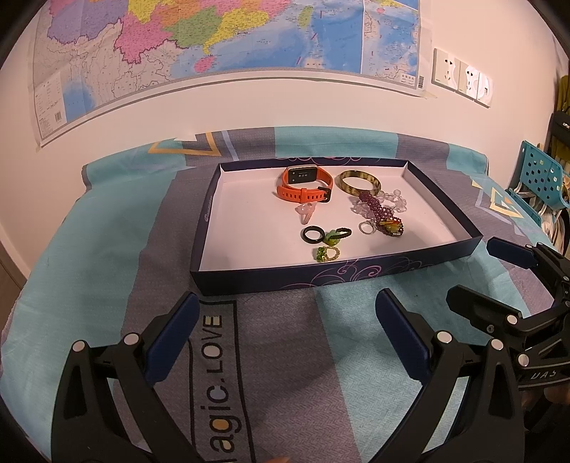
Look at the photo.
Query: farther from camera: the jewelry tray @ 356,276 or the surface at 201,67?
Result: the surface at 201,67
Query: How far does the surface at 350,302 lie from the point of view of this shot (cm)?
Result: 16.4 cm
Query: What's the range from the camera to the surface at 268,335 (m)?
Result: 0.143 m
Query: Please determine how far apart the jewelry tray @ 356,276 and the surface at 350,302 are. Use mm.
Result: 22 mm
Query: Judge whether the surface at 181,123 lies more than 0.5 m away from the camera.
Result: no
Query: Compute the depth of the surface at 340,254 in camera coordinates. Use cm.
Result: 20.0 cm
